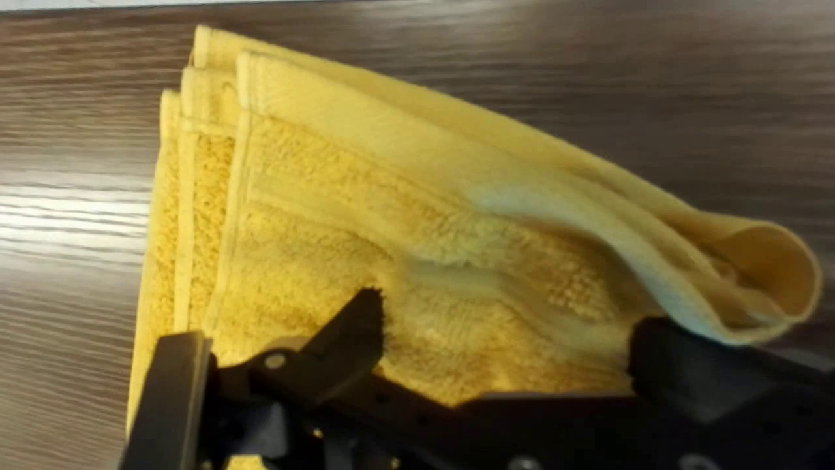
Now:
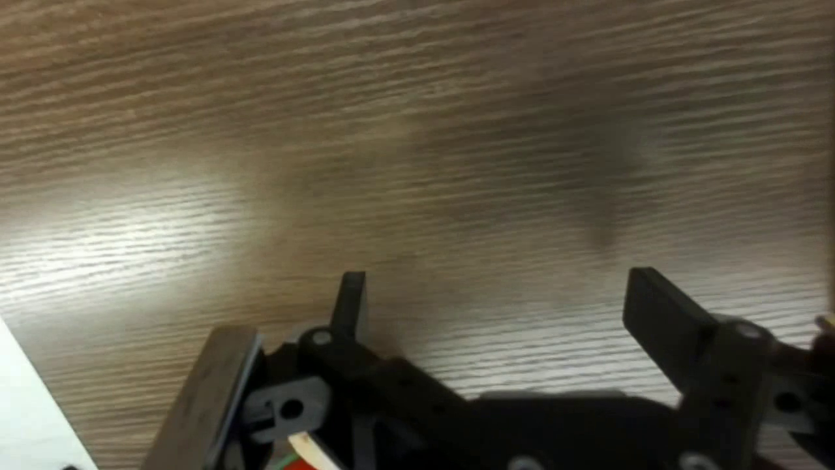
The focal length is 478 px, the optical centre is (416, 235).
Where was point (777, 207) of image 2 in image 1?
out of view
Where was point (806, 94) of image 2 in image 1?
out of view
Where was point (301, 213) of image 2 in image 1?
out of view
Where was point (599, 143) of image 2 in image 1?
out of view
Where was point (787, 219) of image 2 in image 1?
out of view
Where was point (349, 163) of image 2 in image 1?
out of view
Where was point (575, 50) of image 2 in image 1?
out of view
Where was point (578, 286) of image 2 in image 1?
out of view
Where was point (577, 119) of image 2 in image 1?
out of view
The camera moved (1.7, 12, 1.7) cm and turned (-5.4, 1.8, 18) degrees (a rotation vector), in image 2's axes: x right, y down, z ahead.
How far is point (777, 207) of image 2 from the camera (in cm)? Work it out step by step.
Match in image 1: out of view, so can't triangulate
Depth by eye ≈ 15.9 cm
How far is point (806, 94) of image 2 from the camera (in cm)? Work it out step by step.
Match in image 1: out of view, so can't triangulate
Depth by eye ≈ 14.5 cm
